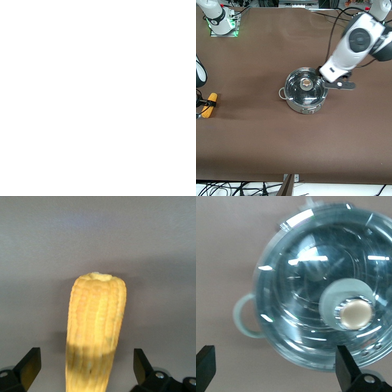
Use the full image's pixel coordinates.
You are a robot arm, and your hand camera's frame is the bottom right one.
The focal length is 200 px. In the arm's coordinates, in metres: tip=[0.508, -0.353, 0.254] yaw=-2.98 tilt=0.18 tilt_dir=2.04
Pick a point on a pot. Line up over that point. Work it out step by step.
Pot: pixel (342, 296)
Going straight down, the gripper lands at: (276, 270)
Error right in the picture ≈ 0.082 m
Error up in the picture ≈ 0.009 m, after correcting for the viewing angle (in raw pixels, the point is below the landing spot)
Picture right, in the arm's axes = (cos(yaw), sin(yaw)) = (cos(-2.98), sin(-2.98)) = (-0.987, -0.161)
Picture up, in the arm's axes = (-sin(yaw), cos(yaw)) = (0.161, -0.987)
Move = error right × picture right + error up × picture up = 0.082 × (-0.987, -0.161) + 0.009 × (0.161, -0.987) = (-0.079, -0.022) m
New position = tip + move = (0.508, -0.353) + (-0.079, -0.022) = (0.429, -0.375) m
Distance to move = √((-0.079)² + (-0.022)²) = 0.082 m
Lined up before the move (within 0.02 m)? 0.082 ≥ 0.02, so no
